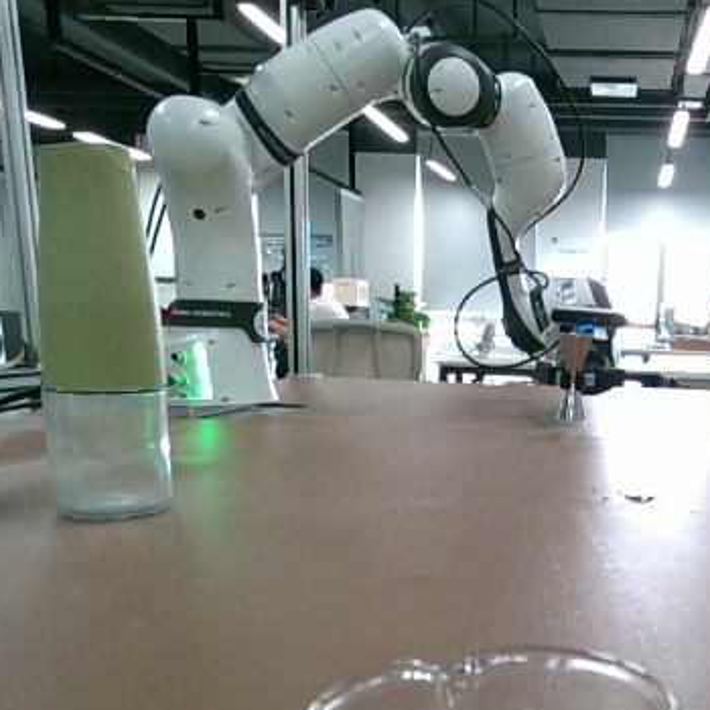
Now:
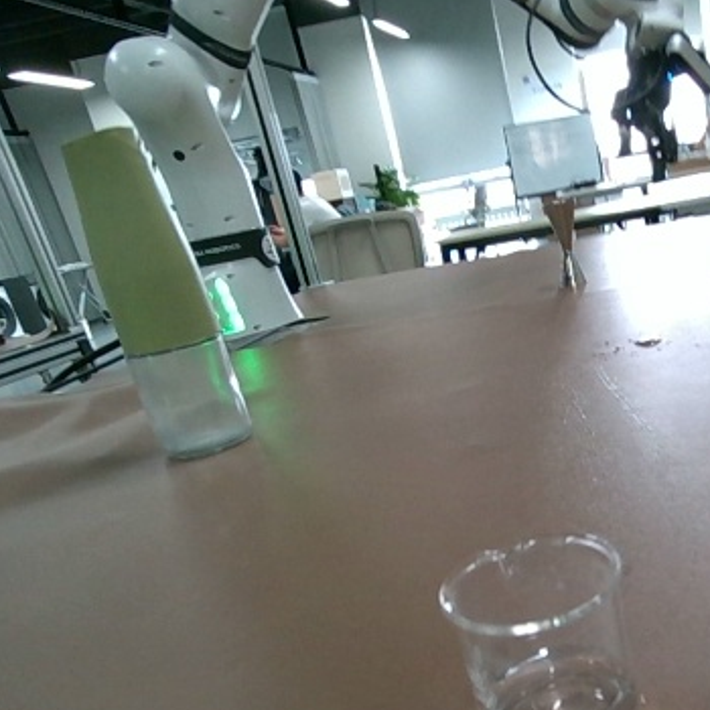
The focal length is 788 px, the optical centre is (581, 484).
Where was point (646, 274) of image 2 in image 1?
[641, 431]
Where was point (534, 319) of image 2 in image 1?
[519, 451]
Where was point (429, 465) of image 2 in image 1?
[360, 587]
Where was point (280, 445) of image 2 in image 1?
[196, 527]
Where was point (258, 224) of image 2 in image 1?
[257, 298]
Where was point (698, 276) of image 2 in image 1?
[698, 444]
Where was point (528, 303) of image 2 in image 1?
[516, 434]
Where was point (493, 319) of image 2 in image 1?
[476, 443]
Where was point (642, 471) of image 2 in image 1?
[619, 650]
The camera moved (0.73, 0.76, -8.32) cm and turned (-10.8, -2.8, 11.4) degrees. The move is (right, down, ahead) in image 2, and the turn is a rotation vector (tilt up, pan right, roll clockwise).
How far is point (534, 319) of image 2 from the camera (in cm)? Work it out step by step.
Match in image 1: (519, 451)
Lens distortion: small
Corrected for the turn = (519, 451) rotated by (10.8, 2.8, -11.4) degrees = (536, 310)
Disparity in y = 310 - 319 = -9 px, too small to triangulate
Estimated depth ≈ 91.4 cm
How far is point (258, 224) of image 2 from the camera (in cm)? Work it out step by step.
Match in image 1: (257, 298)
Lens distortion: small
Corrected for the turn = (257, 298) rotated by (10.8, 2.8, -11.4) degrees = (238, 207)
Disparity in x = 238 - 258 = -20 px
Pixels from centre = 238 - 581 = -343 px
Depth = (focal length * move right - pixels from centre * move ahead) / disparity = (788 * 0.73 - (-343) * (-8.32)) / (-20) = (575.24 - 2853.76) / (-20) = -2278.52 / (-20) = 113.9 cm
